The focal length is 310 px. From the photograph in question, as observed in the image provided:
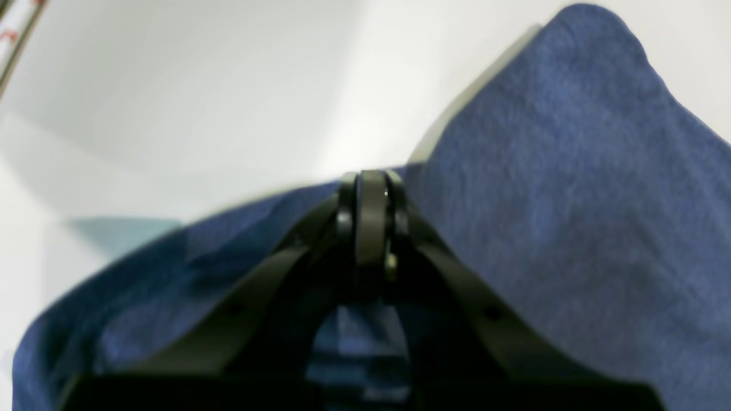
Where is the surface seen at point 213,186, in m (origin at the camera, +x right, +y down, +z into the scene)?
(-0.075, -0.011, 0.147)

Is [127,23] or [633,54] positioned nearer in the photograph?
[127,23]

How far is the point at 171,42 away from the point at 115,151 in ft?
0.193

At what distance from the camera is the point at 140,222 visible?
138 millimetres

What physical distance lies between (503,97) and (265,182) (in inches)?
5.55

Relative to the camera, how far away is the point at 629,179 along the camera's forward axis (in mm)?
198

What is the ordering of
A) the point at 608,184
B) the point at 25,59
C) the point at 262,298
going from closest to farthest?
the point at 262,298 → the point at 25,59 → the point at 608,184

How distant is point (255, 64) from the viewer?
0.517 ft

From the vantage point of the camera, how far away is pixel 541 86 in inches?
7.27

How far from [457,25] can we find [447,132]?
70 mm

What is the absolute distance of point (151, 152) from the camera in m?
0.143

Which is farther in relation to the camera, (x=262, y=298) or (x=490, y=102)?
(x=490, y=102)

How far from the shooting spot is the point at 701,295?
7.92 inches

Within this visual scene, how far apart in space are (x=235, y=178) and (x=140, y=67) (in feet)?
0.226

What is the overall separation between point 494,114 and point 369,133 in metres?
0.073

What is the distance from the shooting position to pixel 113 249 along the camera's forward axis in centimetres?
13.4

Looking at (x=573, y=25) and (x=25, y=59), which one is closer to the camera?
(x=25, y=59)

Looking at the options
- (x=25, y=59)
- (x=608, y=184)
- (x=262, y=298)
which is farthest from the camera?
(x=608, y=184)

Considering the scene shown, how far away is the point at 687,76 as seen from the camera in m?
0.229

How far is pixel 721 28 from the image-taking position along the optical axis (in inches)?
9.62

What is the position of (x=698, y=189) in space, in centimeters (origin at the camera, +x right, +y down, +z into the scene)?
(22.4, -1.3, 20.9)

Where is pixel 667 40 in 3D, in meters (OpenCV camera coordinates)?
(0.223, -0.127, 0.228)

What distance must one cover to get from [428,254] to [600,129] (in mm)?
185
